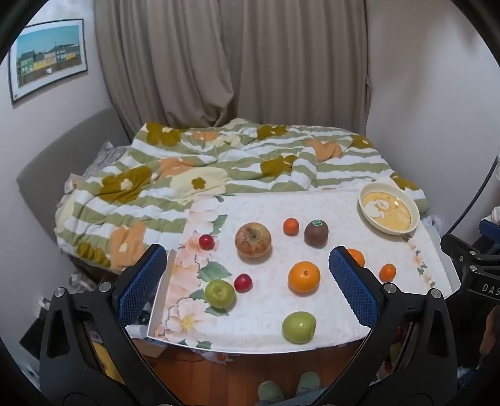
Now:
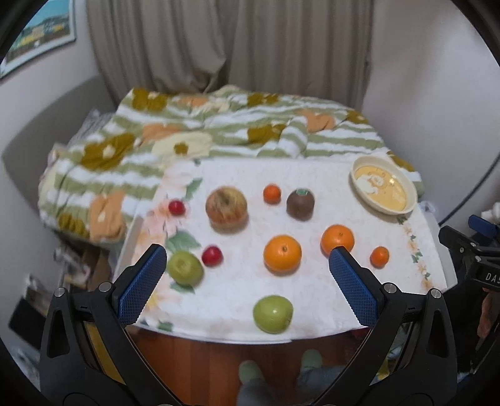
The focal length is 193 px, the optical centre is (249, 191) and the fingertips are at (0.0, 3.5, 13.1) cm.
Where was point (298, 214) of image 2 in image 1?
[315, 242]
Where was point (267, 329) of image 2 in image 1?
[295, 340]
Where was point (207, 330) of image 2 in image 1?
[242, 345]
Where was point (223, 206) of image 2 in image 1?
[251, 240]
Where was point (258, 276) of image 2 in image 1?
[284, 297]
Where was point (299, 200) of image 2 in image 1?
[315, 230]
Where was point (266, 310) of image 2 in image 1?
[294, 324]
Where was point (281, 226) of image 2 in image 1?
[300, 254]
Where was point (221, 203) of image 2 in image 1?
[250, 237]
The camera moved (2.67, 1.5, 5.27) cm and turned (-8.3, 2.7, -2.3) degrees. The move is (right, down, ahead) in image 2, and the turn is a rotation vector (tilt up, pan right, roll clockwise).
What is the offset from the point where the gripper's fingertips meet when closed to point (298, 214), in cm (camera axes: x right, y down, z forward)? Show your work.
Same point in image 1: (315, 242)
Lens distortion: small
With the camera's turn undone = (315, 242) rotated by (8.3, -2.7, 2.3) degrees = (302, 215)
Parallax in x = 302 − 298 = 4 px, too small to triangulate
Depth by eye ≈ 34.4 cm
Right of the camera ≈ 9.1 cm
Down from the camera ≈ 4.3 cm
Offset = (right, down, depth) − fingertips = (9.1, 4.3, 34.4) − (0.0, 3.5, 13.1) = (9.1, 0.8, 21.3) cm
If I closed now, would that point be between the fingertips? no
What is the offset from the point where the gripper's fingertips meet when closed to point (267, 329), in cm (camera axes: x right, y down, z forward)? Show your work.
Same point in image 1: (295, 340)
Lens distortion: too large to triangulate
Depth by eye ≈ 20.0 cm
Right of the camera ≈ 2.4 cm
Down from the camera ≈ 17.8 cm
Offset = (right, down, depth) − fingertips = (2.4, 17.8, 20.0) − (0.0, 3.5, 13.1) = (2.4, 14.3, 6.9) cm
If I closed now, would that point be between the fingertips? no
